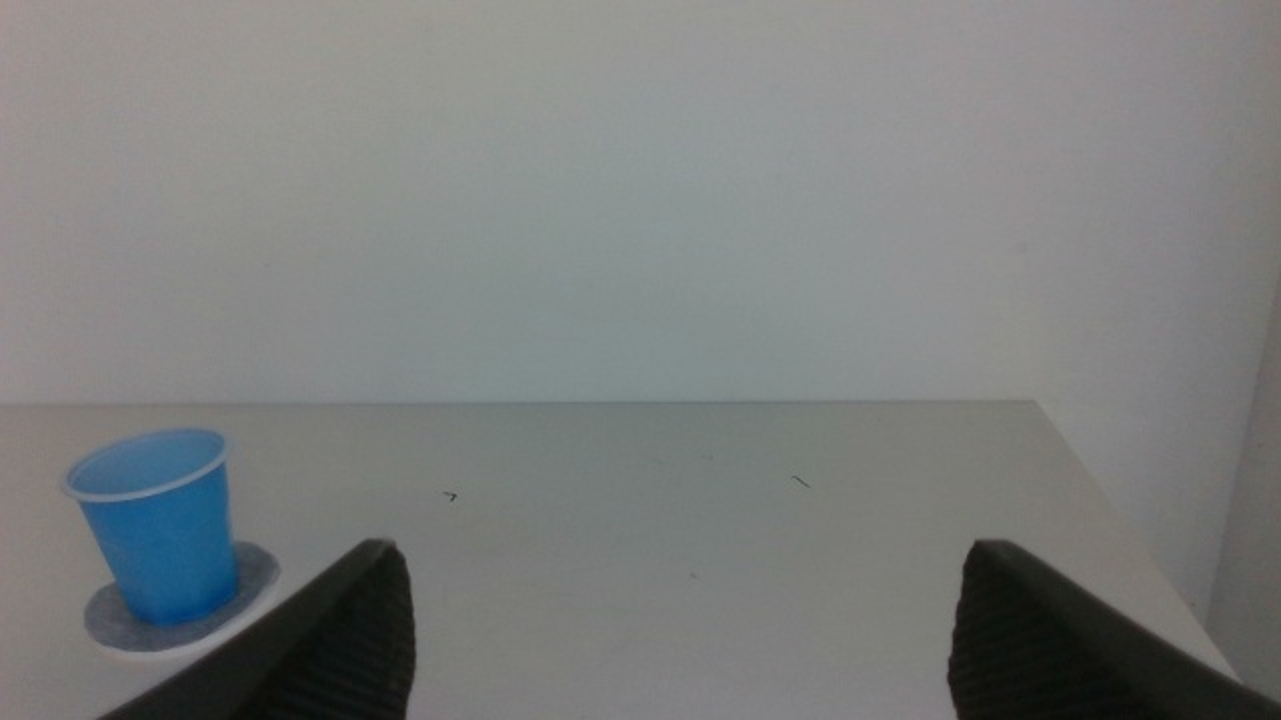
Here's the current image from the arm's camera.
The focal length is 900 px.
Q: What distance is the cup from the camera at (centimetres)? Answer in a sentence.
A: From where the picture was taken, the cup is about 40.2 cm away.
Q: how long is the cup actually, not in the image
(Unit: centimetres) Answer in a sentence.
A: Based on the photo, the length of the cup is estimated at 9.2 cm.
